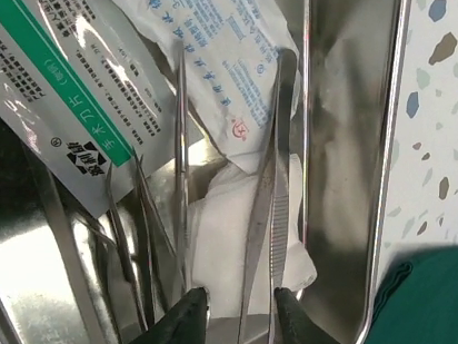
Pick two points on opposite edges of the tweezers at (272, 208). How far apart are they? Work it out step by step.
True span ≈ 1.6 cm
Endpoints: (252, 207), (288, 210)
Span in the image = √((288 - 252)² + (210 - 207)²) = 36 px
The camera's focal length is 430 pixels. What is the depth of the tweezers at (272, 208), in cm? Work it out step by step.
Distance from the camera = focal length × true span / span in the image = 430 × 1.6 / 36 = 19.1 cm
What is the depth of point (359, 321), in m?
0.229
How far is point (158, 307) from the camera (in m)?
0.188
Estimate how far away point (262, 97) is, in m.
0.167
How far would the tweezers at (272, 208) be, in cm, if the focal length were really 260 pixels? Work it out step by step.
Distance from the camera = focal length × true span / span in the image = 260 × 1.6 / 36 = 11.6 cm
